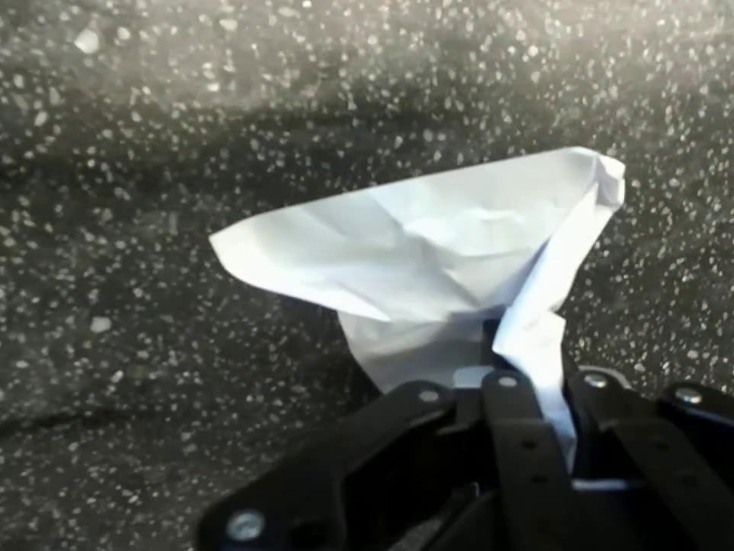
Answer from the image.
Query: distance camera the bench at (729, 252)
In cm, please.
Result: ~17 cm.
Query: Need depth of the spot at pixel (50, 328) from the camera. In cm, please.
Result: ~16 cm.
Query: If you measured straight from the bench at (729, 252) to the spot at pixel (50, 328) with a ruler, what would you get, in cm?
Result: ~20 cm.
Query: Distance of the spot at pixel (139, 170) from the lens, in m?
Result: ~0.15 m.
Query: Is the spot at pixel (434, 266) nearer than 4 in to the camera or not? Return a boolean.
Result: False
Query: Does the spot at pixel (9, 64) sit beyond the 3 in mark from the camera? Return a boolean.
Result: True
